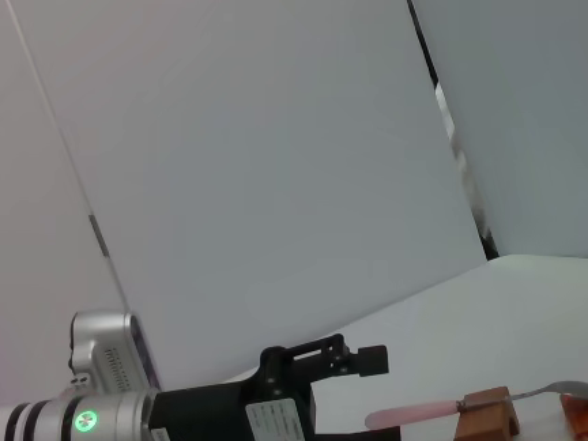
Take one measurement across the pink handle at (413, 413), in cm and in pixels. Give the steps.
True span ≈ 6.2 cm
Endpoints: (365, 422), (456, 406)
Apparent span = √((456 - 365)² + (422 - 406)²) = 92 px
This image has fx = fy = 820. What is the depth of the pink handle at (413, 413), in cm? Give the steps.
Depth = focal length × true span / apparent span = 820 × 6.2 / 92 = 55.3 cm
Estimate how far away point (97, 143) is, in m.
0.833
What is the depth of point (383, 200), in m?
0.958
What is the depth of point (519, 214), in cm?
96.5
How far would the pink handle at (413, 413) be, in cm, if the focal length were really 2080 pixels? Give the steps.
Depth = focal length × true span / apparent span = 2080 × 6.2 / 92 = 140.2 cm
